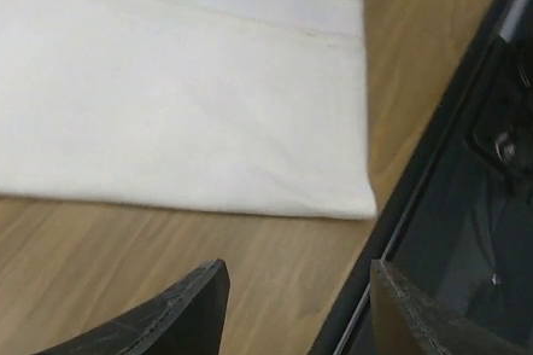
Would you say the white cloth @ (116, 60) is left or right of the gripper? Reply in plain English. Relative to my fingers, the white cloth @ (116, 60) is on my left.
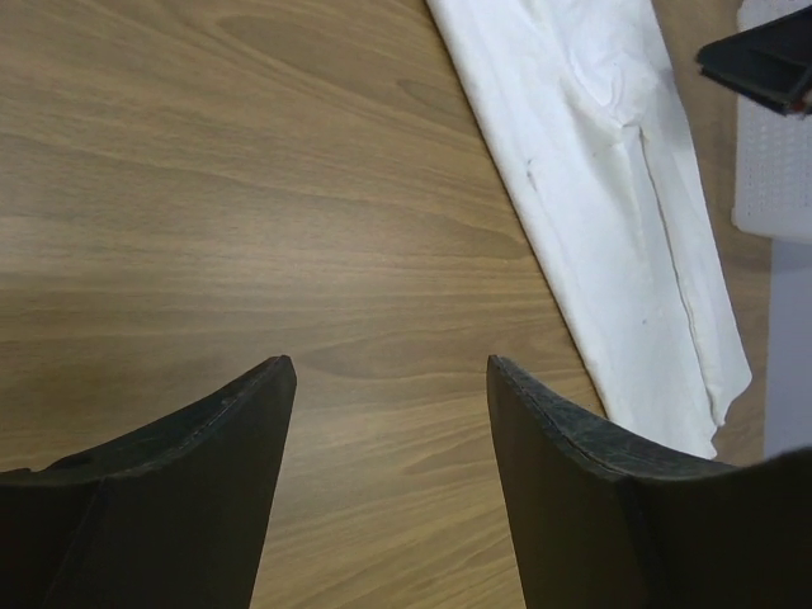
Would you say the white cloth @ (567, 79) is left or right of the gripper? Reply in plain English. Relative to my fingers, the white cloth is on my right.
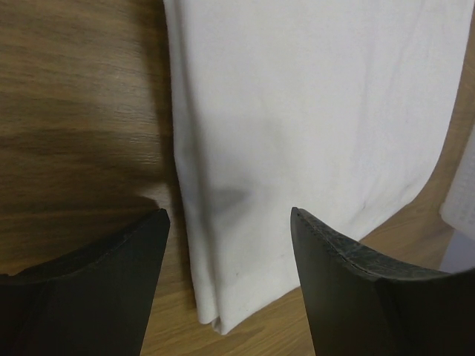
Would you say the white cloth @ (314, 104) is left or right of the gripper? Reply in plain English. Relative to my fingers, the white cloth is on my right.
